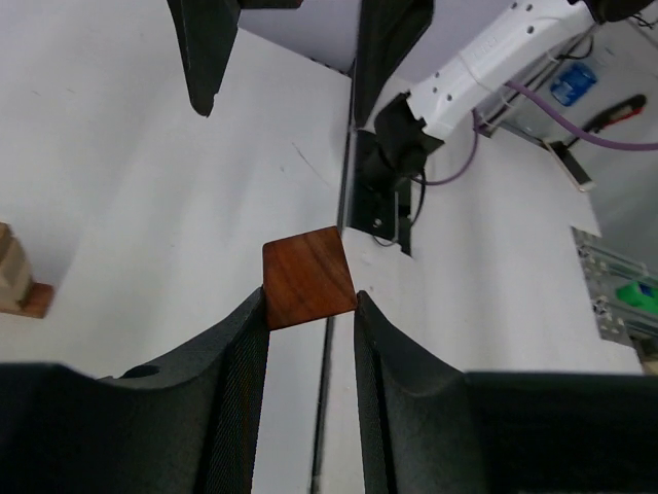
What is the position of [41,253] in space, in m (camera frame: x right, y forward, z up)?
(-0.285, 0.397, -0.004)

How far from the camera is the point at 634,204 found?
1231 millimetres

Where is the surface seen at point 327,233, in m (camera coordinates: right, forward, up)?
(0.000, 0.151, 0.006)

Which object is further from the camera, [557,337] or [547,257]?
[547,257]

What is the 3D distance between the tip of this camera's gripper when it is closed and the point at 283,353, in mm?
322

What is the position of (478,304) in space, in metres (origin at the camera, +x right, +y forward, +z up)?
(0.236, 0.625, -0.085)

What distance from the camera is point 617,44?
0.80 m

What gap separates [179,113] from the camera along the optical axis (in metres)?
0.55

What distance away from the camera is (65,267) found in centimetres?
40.0

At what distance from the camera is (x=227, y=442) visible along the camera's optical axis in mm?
84

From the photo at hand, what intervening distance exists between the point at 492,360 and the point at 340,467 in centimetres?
29.0

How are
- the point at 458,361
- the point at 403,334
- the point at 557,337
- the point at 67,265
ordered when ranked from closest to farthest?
the point at 403,334 → the point at 67,265 → the point at 458,361 → the point at 557,337

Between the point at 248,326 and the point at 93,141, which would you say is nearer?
the point at 248,326

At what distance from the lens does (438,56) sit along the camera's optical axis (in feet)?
2.44

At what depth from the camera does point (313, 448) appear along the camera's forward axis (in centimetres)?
41.9

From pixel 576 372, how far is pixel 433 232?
0.32m

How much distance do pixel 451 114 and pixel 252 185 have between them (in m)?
0.27

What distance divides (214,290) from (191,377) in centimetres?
39.8

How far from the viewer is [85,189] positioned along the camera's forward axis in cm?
44.6

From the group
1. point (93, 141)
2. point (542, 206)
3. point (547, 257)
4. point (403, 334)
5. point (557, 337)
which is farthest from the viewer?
point (542, 206)

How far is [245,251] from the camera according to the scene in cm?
49.4

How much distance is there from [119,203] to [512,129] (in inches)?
34.16

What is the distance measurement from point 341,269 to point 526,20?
16.21 inches

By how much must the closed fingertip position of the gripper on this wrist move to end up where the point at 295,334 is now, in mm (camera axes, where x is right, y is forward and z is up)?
(-31, 321, -82)

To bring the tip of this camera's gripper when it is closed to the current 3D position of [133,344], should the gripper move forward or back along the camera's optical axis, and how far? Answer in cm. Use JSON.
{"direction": "forward", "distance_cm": 24.5}

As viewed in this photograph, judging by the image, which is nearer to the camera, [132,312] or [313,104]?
[132,312]

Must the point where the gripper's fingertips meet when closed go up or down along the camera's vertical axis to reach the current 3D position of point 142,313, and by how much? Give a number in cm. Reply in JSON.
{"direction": "down", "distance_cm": 4.8}
